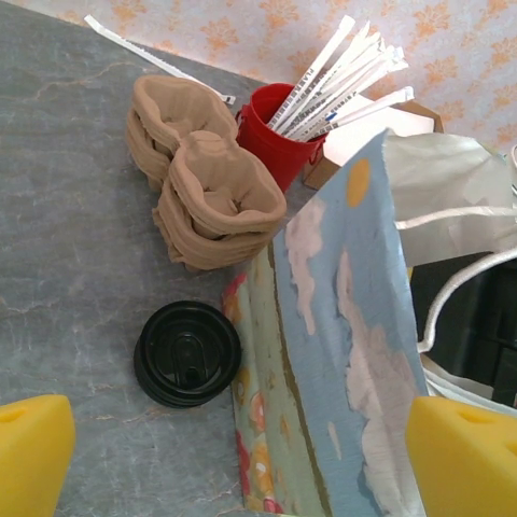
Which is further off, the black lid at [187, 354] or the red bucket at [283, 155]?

The red bucket.

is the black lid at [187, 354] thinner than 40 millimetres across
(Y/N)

N.

